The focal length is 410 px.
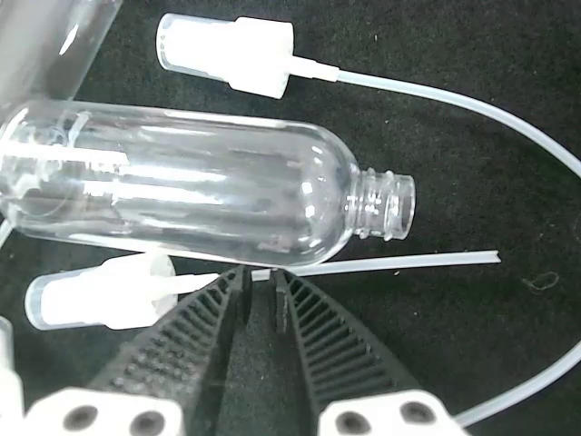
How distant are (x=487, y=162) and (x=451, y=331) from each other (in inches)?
2.49

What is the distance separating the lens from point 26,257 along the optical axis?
0.149 meters

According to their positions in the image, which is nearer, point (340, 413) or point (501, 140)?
point (340, 413)

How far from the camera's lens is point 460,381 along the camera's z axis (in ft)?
0.490

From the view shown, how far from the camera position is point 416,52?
15.4 centimetres

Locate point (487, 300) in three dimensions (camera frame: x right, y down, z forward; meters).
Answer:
(0.073, 0.031, 0.151)

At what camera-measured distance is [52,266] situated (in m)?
0.148

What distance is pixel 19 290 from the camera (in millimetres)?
149

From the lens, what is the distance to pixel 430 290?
6.01 inches

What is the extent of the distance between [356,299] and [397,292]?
0.050 ft

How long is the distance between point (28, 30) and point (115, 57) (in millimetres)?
30

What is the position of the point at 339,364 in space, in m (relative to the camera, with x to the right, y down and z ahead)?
(0.012, 0.033, 0.091)

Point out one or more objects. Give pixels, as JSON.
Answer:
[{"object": "bottle", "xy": [182, 191]}]

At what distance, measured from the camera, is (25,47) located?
0.489 ft

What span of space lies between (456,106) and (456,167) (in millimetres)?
22

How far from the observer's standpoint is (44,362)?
14.9 centimetres
